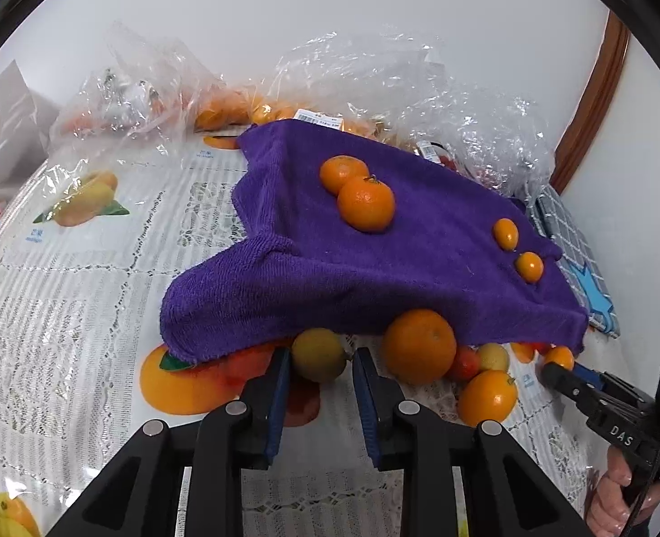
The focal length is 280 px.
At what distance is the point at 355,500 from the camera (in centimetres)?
8.7

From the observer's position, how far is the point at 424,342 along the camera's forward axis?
0.124m

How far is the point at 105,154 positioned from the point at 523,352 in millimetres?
403

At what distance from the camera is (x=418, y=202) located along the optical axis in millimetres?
280

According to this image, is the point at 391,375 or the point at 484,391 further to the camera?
the point at 391,375

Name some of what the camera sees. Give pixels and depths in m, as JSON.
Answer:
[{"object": "greenish fruit", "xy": [319, 354], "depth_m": 0.111}]

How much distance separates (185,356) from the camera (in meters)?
0.104

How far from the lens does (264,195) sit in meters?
0.151

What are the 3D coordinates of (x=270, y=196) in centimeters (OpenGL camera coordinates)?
(-3.3, 4.1, -15.0)

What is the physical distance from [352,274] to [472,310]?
0.081 metres

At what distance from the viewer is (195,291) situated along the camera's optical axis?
10.6 centimetres

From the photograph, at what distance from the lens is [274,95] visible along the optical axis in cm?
29.3

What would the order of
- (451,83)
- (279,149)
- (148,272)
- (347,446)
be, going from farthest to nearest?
(451,83)
(279,149)
(148,272)
(347,446)

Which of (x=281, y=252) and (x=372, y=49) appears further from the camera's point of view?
(x=372, y=49)

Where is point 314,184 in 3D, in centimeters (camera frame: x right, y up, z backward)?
(-1.3, 7.2, -23.0)

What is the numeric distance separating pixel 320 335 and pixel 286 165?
14.0cm

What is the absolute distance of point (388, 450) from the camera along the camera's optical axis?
65 millimetres

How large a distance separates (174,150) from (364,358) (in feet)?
0.819
